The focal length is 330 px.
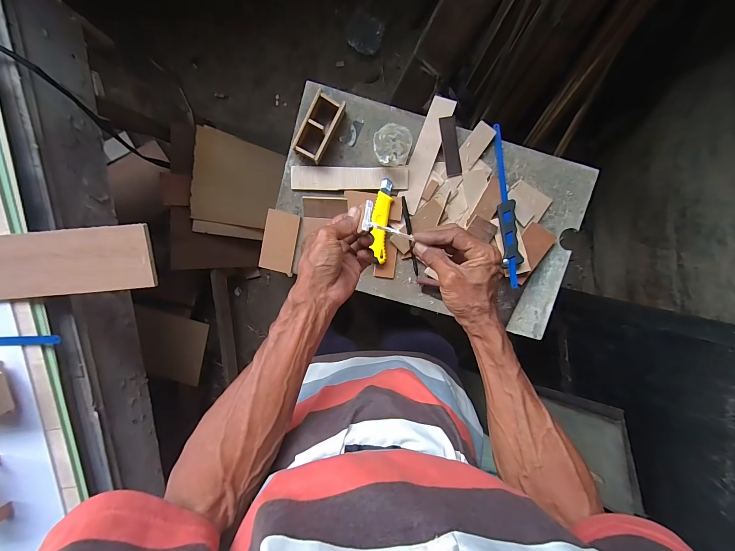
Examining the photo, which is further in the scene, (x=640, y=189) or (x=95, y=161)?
(x=640, y=189)

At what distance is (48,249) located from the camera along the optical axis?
1.458ft

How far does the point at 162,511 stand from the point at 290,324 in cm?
17.2

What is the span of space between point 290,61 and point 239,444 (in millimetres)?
1219

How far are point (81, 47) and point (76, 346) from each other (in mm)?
521

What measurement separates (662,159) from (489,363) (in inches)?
36.79

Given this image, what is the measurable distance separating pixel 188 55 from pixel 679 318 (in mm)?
1566

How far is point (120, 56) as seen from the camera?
1.14 meters

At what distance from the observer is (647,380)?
68.5 centimetres

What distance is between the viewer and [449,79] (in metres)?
1.05

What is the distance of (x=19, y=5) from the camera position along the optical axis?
469mm

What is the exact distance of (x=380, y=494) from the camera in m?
0.23

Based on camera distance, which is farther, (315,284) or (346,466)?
(315,284)

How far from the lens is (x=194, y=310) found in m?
1.11

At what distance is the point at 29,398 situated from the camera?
469 millimetres

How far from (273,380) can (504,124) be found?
1.09 m

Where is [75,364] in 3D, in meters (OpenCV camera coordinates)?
(-0.443, 0.135, 0.495)

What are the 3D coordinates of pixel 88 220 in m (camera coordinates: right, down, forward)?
(-0.477, -0.094, 0.559)

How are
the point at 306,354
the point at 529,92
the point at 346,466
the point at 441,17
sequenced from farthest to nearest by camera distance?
1. the point at 529,92
2. the point at 441,17
3. the point at 306,354
4. the point at 346,466

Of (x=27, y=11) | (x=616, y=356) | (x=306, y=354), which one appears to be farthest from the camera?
(x=616, y=356)

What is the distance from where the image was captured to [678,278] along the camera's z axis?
2.920ft

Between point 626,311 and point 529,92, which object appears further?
point 529,92

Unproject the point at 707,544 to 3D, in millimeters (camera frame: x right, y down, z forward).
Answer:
(655, 517, 629)
